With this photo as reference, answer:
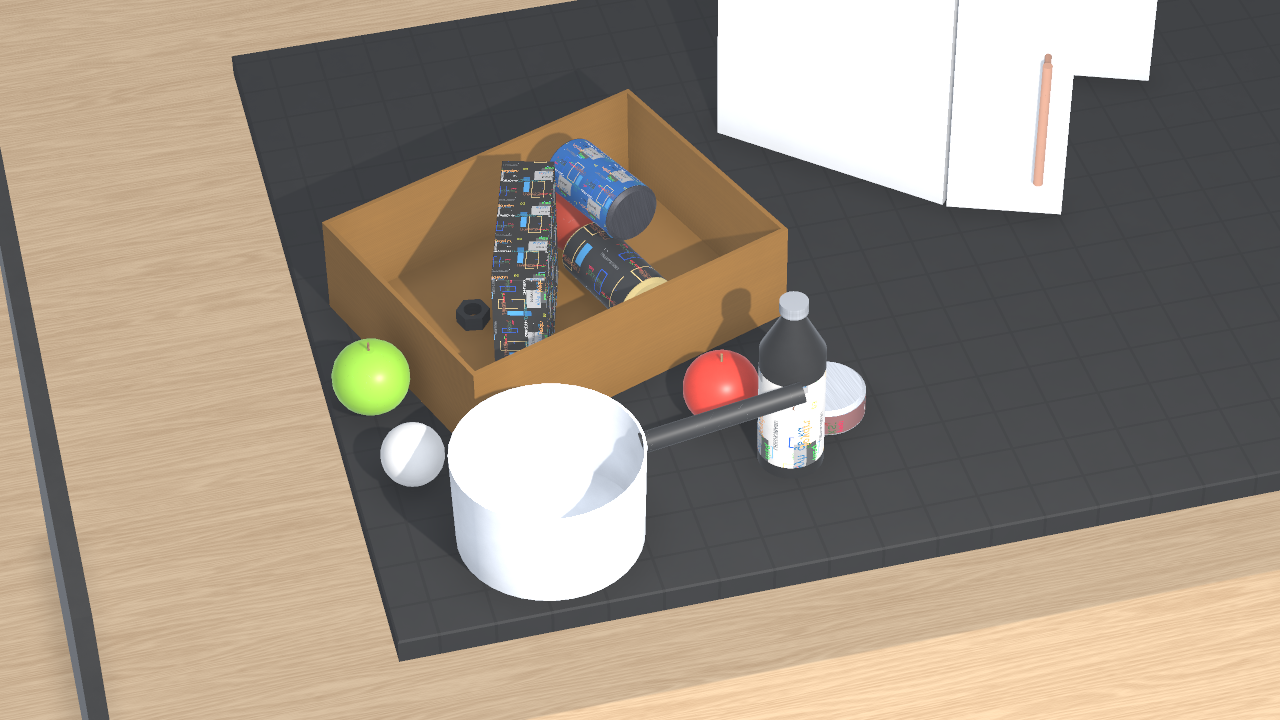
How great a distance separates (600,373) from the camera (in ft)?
12.202

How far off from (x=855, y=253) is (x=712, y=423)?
1.487 feet

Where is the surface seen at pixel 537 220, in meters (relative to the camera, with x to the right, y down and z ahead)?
(-0.108, -0.147, 3.713)

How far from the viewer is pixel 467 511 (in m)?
3.498

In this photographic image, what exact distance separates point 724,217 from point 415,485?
1.616 ft

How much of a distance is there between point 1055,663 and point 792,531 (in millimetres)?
975

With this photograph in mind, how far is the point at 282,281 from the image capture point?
16.535 ft

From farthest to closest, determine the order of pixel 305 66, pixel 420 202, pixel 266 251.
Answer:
pixel 266 251 → pixel 305 66 → pixel 420 202

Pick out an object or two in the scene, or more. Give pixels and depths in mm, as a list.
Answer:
- pot (564, 484): 3648 mm
- bottle (784, 366): 3556 mm

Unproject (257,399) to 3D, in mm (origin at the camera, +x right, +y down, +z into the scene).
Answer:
(-527, 54, 4857)

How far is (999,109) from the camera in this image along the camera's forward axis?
12.710 ft

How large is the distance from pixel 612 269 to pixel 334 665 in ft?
2.986

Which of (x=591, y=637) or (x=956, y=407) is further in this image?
(x=591, y=637)

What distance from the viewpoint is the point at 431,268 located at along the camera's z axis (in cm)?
390.6

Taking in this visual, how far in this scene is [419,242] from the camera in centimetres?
388.4

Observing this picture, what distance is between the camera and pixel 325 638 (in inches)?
178.02

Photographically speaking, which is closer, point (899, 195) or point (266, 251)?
point (899, 195)

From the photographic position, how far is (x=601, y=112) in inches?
155.09
